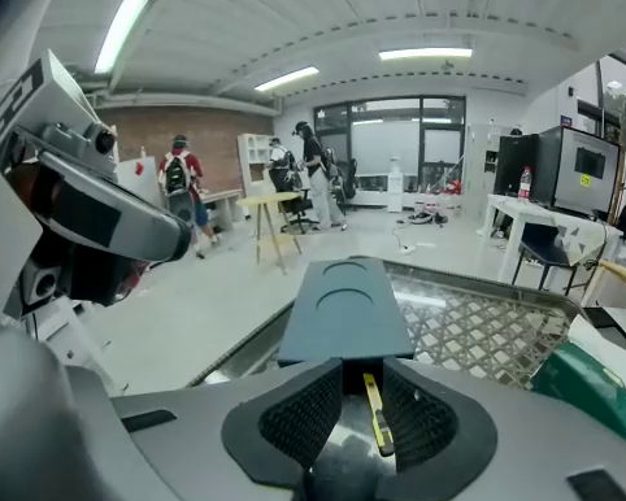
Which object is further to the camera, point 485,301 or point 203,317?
point 203,317

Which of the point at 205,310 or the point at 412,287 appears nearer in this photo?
the point at 412,287

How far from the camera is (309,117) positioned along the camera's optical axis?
4.355 meters

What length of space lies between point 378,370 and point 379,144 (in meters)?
4.768

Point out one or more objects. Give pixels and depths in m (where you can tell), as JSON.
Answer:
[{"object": "utility knife", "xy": [378, 414]}, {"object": "lid", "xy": [343, 312], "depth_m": 0.255}]

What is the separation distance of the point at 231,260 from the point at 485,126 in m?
4.488

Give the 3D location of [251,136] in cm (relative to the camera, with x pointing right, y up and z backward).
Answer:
(-143.6, 248.1, -411.3)

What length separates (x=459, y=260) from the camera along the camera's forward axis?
1.698 meters

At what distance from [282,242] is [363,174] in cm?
328.1

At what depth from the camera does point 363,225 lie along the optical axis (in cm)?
314.3

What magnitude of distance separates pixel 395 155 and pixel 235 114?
3648mm

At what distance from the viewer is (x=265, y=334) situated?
33.2 cm

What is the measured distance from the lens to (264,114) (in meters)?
4.530

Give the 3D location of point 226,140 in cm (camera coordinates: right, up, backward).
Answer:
(-190.4, 230.3, -392.7)

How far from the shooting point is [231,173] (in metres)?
4.192

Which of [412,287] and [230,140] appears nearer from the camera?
[412,287]

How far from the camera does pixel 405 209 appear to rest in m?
3.911

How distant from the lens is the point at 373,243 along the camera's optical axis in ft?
7.815
